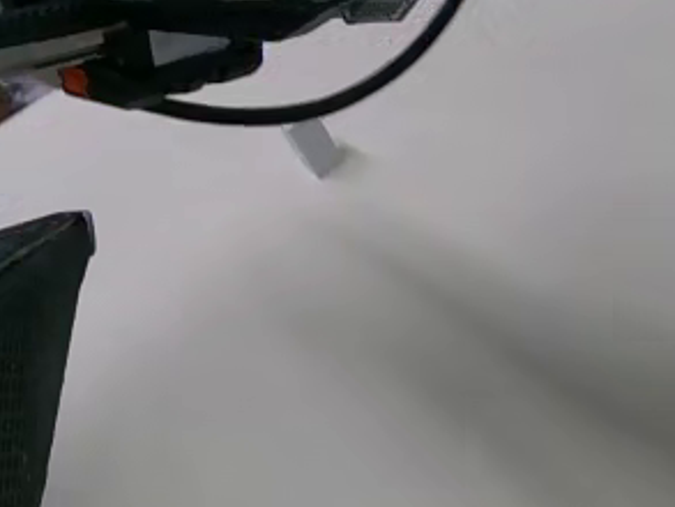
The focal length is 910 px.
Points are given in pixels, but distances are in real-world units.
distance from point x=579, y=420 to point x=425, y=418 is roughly 5.1 centimeters
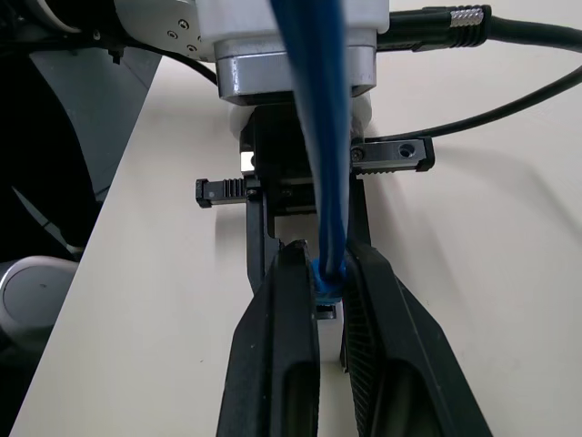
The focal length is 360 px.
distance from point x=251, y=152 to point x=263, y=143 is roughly 0.7 centimeters
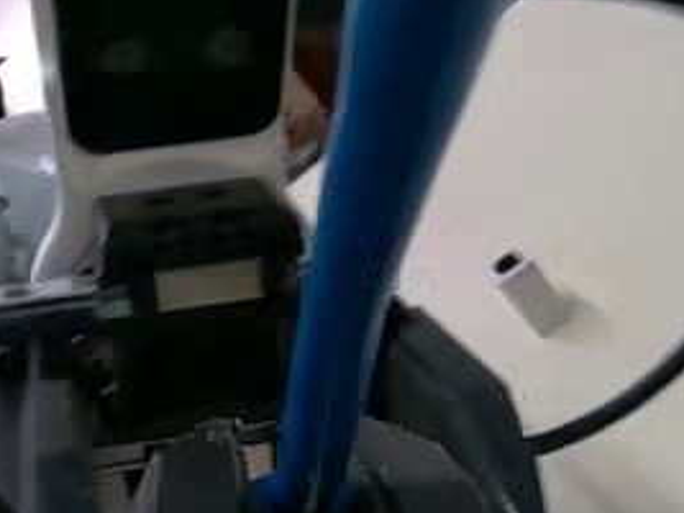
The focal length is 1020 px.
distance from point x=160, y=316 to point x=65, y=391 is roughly 2.4 centimeters
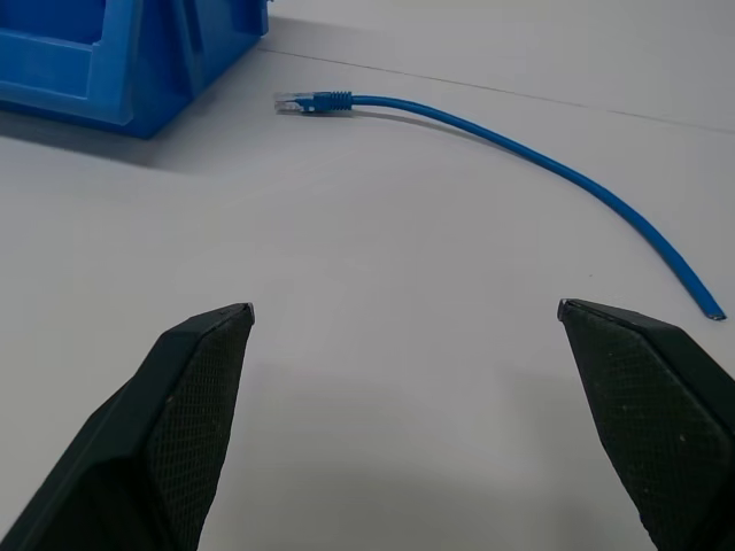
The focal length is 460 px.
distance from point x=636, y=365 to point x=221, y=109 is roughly 22.2 centimeters
